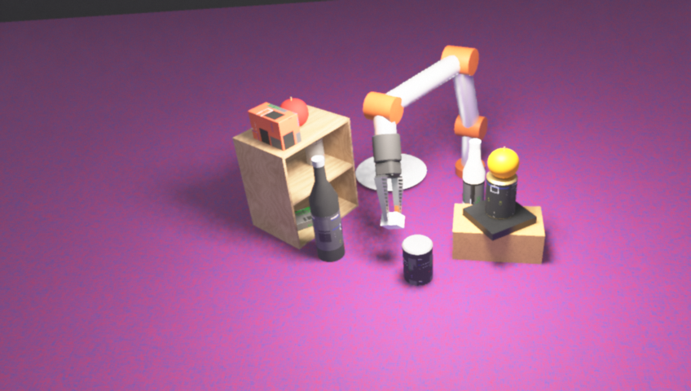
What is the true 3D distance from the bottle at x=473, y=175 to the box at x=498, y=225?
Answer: ~20cm.
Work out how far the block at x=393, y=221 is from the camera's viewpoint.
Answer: ~138cm.
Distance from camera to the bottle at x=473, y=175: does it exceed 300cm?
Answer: No.
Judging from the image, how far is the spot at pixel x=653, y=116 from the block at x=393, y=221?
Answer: ~120cm.
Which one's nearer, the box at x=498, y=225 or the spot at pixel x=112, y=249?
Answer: The box at x=498, y=225.
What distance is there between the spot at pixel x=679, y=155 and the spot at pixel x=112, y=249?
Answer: ~177cm.
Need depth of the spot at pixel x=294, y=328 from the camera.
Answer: ~131cm.
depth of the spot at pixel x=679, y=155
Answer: ~176cm.
